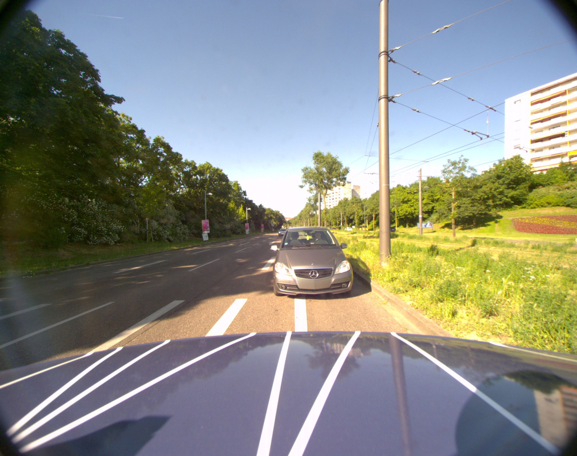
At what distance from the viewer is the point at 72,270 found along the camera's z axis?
932 cm

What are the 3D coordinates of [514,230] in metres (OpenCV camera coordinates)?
(32.70, 0.02, 29.52)

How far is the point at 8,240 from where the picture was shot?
1107 cm

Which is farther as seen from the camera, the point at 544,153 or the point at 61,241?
the point at 544,153

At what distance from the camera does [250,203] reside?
63.0 m

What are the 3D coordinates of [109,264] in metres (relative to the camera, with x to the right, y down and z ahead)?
(-9.84, 1.89, 11.05)

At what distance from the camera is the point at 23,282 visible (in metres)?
7.60

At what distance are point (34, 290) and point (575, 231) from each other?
4693 cm

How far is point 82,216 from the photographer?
46.9 feet

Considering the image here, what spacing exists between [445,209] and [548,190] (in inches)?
627

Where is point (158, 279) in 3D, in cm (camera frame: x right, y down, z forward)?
(-470, 177, 726)

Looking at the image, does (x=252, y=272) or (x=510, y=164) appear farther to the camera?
(x=510, y=164)

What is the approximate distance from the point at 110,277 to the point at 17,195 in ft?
33.1

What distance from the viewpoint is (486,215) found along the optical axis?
124 feet

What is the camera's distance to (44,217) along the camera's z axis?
12307 mm

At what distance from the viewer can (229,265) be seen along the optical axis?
9.50 metres

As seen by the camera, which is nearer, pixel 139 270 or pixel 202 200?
pixel 139 270

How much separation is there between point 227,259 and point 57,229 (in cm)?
1119

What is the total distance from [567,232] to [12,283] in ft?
157

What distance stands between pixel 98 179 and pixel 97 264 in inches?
188

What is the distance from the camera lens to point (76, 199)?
612 inches

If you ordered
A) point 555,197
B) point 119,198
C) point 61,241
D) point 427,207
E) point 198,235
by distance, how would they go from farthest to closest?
point 427,207 > point 555,197 > point 198,235 > point 119,198 > point 61,241

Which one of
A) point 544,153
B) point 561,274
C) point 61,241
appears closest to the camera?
point 561,274
